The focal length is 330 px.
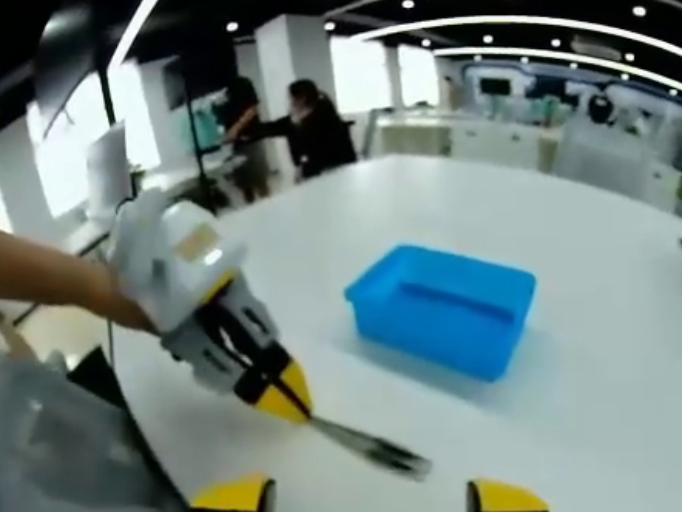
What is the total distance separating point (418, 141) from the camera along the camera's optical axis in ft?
11.727

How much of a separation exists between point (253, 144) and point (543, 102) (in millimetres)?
4464

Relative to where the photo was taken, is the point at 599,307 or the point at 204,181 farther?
the point at 204,181

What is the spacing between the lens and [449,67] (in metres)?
5.094

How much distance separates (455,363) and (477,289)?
4.29 inches

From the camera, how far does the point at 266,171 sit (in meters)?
2.685

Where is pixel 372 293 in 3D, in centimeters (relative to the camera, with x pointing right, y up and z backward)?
(3.4, -4.1, -35.5)

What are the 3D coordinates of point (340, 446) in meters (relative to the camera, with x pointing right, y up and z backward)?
(-0.003, -0.147, -0.224)

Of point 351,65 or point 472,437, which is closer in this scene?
point 472,437

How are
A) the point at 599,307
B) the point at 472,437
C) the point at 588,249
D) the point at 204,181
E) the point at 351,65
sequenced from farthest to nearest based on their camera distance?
the point at 351,65, the point at 204,181, the point at 588,249, the point at 599,307, the point at 472,437

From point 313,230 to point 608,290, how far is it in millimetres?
518

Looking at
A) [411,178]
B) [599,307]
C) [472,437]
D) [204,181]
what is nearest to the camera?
[472,437]

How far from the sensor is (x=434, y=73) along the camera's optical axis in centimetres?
538.3

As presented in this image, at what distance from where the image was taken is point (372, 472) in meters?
0.199

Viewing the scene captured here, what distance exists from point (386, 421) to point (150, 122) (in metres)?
4.473

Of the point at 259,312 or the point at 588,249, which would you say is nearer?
the point at 259,312

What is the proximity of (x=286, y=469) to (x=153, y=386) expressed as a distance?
0.676ft

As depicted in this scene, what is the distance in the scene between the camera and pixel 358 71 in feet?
15.999

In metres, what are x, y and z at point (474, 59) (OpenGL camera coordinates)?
(2.191, 3.626, -4.704)

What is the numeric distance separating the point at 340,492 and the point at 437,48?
6.590 meters

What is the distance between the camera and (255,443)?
23.5 cm

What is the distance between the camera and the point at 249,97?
7.627ft

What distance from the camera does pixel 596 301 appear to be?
0.327 meters
